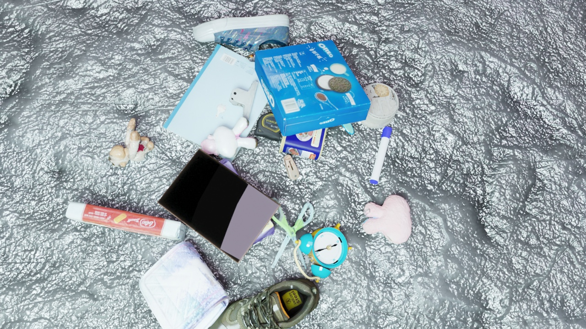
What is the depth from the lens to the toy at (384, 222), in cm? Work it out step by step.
Edges: (362, 225), (412, 225)
True size across the view ≈ 10.8 cm
Apparent size = 412 − 362 = 50 px
Focal length ≈ 420 px
Depth = focal length × true size / apparent size = 420 × 10.8 / 50 = 90.7 cm
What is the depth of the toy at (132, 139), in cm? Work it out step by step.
Edges: (146, 136), (117, 166)
True size across the view ≈ 9.1 cm
Apparent size = √((146 − 117)² + (166 − 136)²) = 42 px
Depth = focal length × true size / apparent size = 420 × 9.1 / 42 = 91.0 cm
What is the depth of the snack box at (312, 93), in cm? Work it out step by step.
Edges: (266, 98), (357, 80)
True size across the view ≈ 20.8 cm
Apparent size = √((357 − 266)² + (98 − 80)²) = 93 px
Depth = focal length × true size / apparent size = 420 × 20.8 / 93 = 93.9 cm
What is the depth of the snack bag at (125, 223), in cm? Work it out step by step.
Edges: (66, 209), (185, 232)
True size across the view ≈ 24.5 cm
Apparent size = √((185 − 66)² + (232 − 209)²) = 121 px
Depth = focal length × true size / apparent size = 420 × 24.5 / 121 = 85.0 cm
